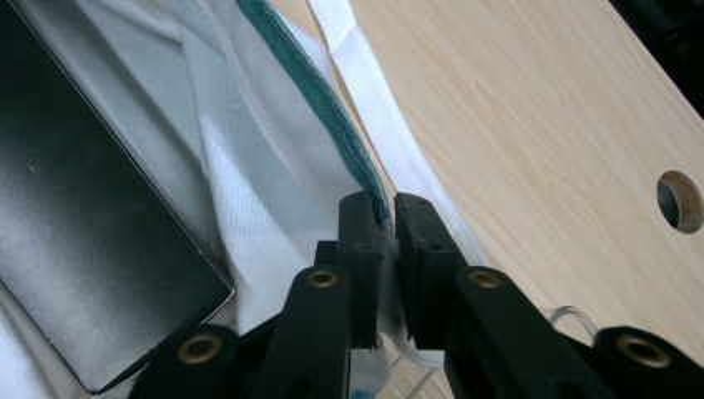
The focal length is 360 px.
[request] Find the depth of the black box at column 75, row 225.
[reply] Close to 112 mm.
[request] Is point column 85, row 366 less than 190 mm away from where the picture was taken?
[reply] Yes
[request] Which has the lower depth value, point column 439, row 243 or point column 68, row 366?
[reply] The closer one is point column 439, row 243.
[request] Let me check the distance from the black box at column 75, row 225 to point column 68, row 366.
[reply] Looks like 42 mm.
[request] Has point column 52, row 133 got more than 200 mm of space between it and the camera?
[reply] No
